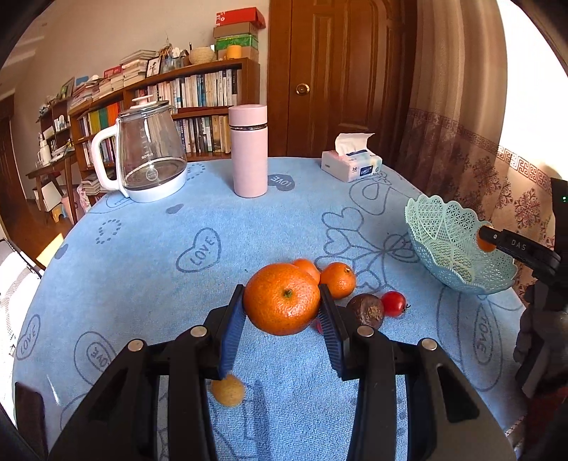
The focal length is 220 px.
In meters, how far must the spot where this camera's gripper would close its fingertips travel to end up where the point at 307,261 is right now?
0.101

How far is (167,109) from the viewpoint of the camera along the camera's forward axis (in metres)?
0.329

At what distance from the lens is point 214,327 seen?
0.269 feet

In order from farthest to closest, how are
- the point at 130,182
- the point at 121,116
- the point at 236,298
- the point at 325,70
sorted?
the point at 325,70 → the point at 130,182 → the point at 121,116 → the point at 236,298

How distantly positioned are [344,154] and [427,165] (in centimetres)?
61.9

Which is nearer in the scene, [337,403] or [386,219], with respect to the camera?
[337,403]

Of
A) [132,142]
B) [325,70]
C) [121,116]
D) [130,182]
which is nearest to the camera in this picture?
[121,116]

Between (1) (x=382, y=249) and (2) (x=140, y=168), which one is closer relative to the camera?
(1) (x=382, y=249)

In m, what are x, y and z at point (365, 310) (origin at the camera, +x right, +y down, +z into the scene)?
(0.078, 0.072, 0.186)

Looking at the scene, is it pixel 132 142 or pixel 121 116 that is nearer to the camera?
pixel 121 116

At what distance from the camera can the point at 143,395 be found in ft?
0.143

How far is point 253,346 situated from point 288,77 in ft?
4.172

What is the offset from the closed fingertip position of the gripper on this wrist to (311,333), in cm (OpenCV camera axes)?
(2.9, 6.1, 6.3)

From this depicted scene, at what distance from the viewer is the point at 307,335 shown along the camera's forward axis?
19.1 cm

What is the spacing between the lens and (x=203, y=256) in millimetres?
268

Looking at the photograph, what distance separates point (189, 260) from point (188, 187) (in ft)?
0.696

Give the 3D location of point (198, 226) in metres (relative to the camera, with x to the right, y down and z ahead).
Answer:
(-0.125, -0.011, 0.313)

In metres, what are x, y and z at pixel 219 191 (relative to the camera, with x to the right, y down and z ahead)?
(-0.121, -0.081, 0.404)

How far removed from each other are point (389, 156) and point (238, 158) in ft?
3.802

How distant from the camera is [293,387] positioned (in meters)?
0.151

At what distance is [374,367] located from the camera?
57 millimetres

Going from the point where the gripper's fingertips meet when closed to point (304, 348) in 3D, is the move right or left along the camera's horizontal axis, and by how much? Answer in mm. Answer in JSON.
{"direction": "right", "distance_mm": 20}

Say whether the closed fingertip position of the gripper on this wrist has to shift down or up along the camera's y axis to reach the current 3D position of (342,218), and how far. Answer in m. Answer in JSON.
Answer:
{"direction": "up", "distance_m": 0.059}

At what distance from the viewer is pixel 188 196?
1.259ft

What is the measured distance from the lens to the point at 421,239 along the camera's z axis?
11.83 inches

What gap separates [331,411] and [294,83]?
1.322m

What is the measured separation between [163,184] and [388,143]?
1239mm
